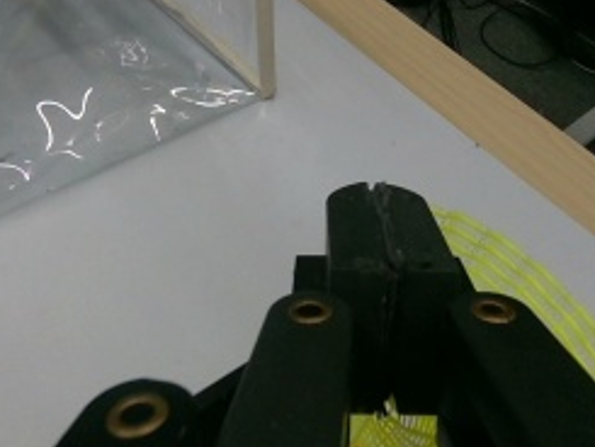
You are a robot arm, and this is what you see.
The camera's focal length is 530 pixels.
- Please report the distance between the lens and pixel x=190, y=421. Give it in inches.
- About 2.3 inches
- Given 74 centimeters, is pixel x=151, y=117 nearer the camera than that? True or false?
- True
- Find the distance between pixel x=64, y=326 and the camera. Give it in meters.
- About 0.246 meters
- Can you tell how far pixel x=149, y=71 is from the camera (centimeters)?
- About 34.7 centimeters
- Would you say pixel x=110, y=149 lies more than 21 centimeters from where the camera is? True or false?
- True
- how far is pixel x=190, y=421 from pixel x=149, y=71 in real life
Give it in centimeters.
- About 32.4 centimeters
